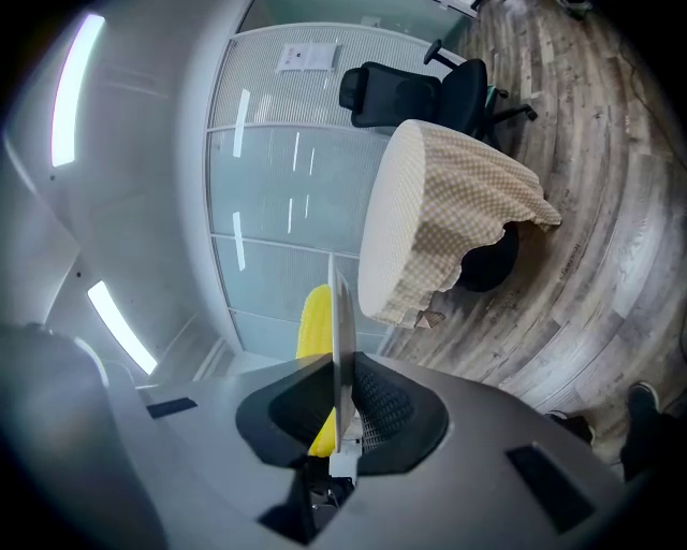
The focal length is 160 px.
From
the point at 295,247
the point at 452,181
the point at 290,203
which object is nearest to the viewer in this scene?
the point at 452,181

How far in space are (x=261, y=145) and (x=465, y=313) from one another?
73.97 inches

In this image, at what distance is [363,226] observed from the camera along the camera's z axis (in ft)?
4.570

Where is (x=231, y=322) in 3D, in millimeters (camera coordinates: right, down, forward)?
(-1640, 719, 2020)

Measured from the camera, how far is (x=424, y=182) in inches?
11.19

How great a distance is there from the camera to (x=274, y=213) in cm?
133.6

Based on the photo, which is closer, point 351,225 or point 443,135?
point 443,135

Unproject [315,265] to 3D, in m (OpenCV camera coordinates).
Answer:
(-0.294, -0.074, 1.597)

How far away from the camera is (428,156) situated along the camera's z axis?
0.280 m

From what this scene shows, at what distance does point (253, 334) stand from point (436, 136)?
2.730m

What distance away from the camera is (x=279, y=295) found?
178.4cm

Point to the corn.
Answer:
(316, 318)

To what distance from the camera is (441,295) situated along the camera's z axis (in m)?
1.038

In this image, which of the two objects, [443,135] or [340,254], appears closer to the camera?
[443,135]

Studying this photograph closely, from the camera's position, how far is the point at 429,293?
1.217 ft

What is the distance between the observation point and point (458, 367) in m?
0.708

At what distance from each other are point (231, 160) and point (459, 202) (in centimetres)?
169.2

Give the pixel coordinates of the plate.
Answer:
(337, 322)

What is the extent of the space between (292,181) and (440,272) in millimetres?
1323
